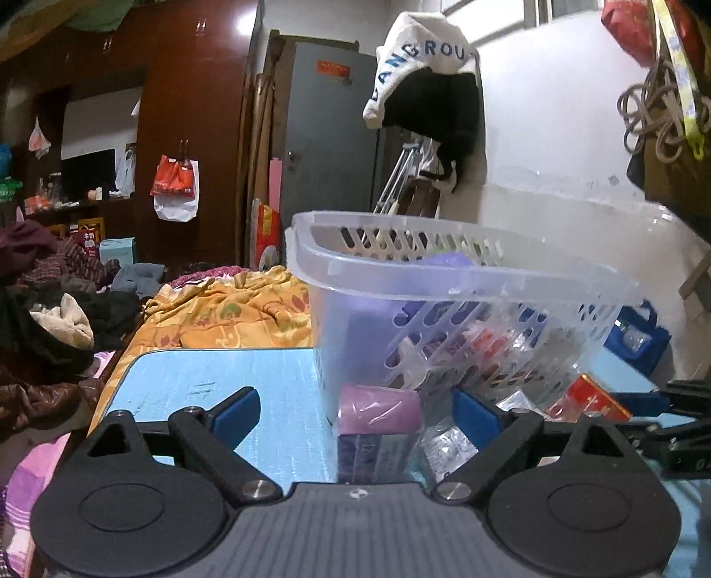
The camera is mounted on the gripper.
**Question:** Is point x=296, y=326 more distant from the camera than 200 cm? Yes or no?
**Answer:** No.

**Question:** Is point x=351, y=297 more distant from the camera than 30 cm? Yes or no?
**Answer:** No.

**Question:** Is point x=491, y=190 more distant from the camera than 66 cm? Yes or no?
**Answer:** Yes.

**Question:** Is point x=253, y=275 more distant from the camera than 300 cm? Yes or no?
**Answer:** No.

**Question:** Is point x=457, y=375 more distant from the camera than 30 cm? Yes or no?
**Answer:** No.

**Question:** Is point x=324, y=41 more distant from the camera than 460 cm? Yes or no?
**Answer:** No.

